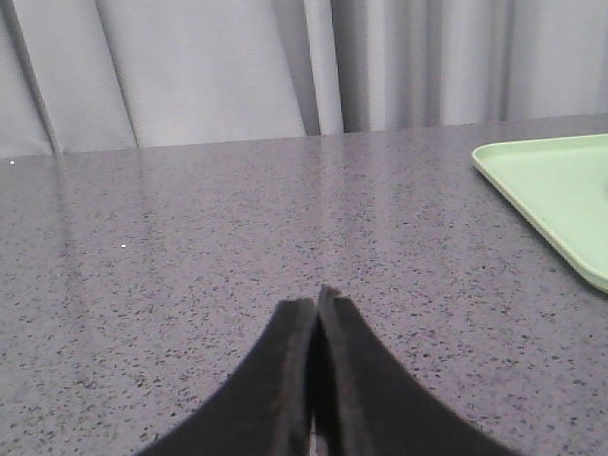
the spot at pixel [302, 357] z distance from camera: 9 centimeters
depth at the spot at pixel [415, 225]: 39 centimeters
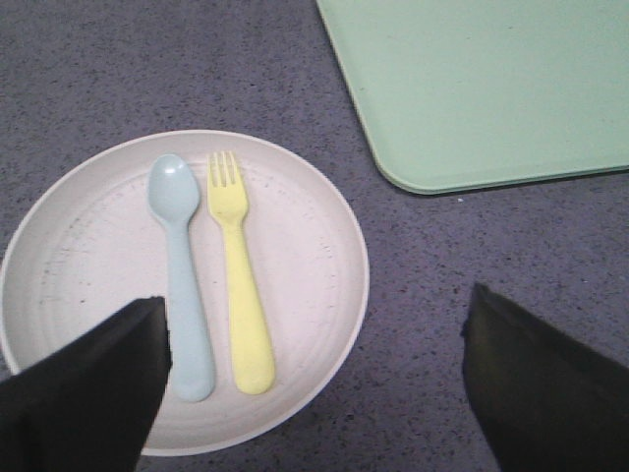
the spot at pixel [4, 172] z distance from camera: 33 centimeters
depth at the spot at pixel [310, 155]: 36 centimeters
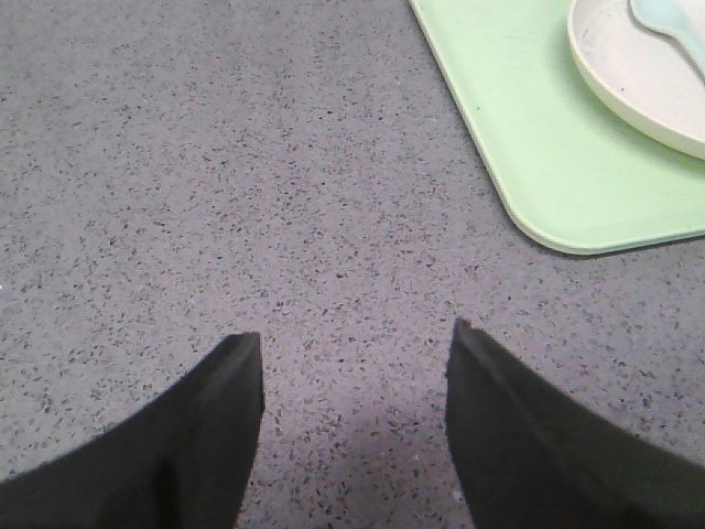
the spot at pixel [365, 191] z distance from camera: 29 centimeters
depth at the spot at pixel [156, 82]: 34 centimeters
